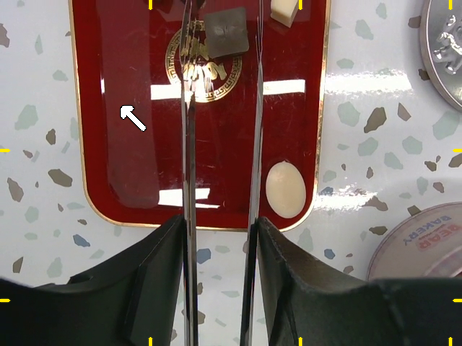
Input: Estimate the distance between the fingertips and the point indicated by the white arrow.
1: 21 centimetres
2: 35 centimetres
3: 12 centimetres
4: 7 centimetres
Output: 3
